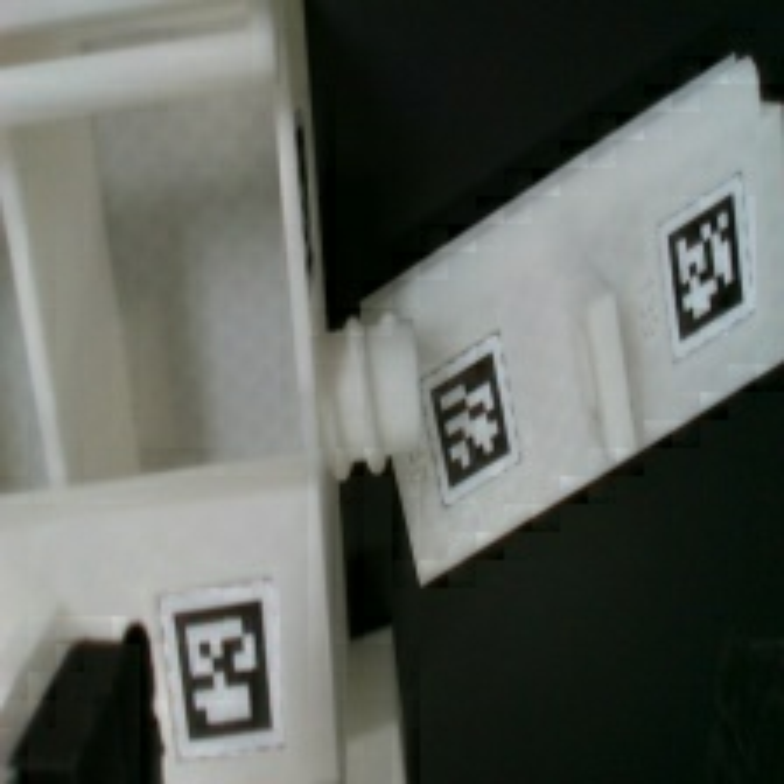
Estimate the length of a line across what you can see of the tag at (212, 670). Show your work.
Real size ~ 2.5 cm
Edge pixels: (166, 676), (273, 664)
Size in pixels = sqrt((273 - 166)**2 + (676 - 664)**2) = 108 px
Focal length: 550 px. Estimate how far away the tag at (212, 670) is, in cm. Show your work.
Depth = focal length * real size / size in pixels = 550 * 2.5 / 108 = 12.7 cm
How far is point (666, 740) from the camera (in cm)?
21.1
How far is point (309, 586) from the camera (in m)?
0.127
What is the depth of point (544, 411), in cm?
17.2
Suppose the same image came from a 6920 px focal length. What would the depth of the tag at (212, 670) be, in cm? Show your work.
Depth = focal length * real size / size in pixels = 6920 * 2.5 / 108 = 160.2 cm
